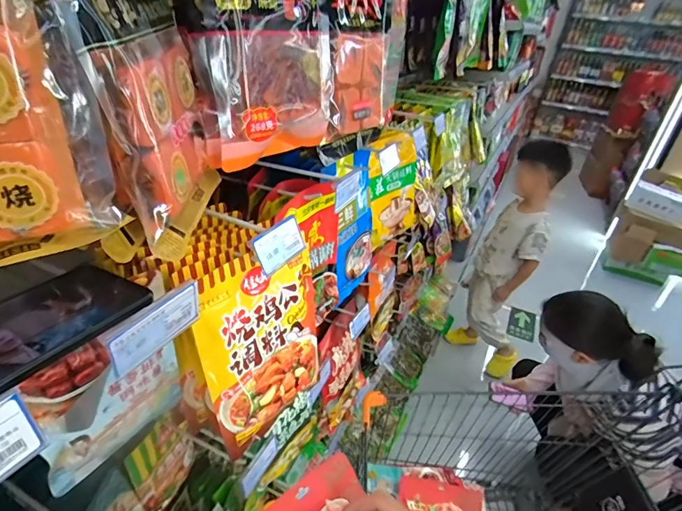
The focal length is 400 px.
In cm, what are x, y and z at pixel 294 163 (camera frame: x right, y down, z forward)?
(-7.3, -14.4, 63.0)

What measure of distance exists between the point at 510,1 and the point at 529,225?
0.97 metres

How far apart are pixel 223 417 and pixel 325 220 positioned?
338 millimetres

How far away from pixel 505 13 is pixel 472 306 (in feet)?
4.25

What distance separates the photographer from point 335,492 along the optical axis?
1.382 ft

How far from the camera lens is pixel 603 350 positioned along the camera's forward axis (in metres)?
1.14

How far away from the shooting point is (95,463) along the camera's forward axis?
1.391 ft

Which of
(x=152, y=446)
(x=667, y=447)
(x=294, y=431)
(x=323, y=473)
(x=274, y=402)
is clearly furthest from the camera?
(x=667, y=447)

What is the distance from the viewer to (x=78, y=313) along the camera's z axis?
10.93 inches

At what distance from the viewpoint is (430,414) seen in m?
0.92

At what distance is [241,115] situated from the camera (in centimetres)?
41.2

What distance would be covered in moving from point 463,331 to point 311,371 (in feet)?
6.28

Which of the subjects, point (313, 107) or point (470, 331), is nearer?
point (313, 107)

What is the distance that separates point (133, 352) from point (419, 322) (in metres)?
1.91

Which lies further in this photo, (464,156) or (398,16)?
(464,156)

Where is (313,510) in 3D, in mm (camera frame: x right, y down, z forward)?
(-27, 250, 390)

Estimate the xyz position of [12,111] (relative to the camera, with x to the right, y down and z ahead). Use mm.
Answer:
(-177, -78, 217)

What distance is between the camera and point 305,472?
3.991 ft

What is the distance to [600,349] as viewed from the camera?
44.56 inches

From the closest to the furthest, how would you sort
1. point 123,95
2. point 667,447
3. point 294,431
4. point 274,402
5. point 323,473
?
point 123,95 → point 323,473 → point 274,402 → point 294,431 → point 667,447

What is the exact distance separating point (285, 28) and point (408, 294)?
1531 millimetres

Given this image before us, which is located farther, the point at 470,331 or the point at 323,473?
the point at 470,331

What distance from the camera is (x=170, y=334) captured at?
32.7cm
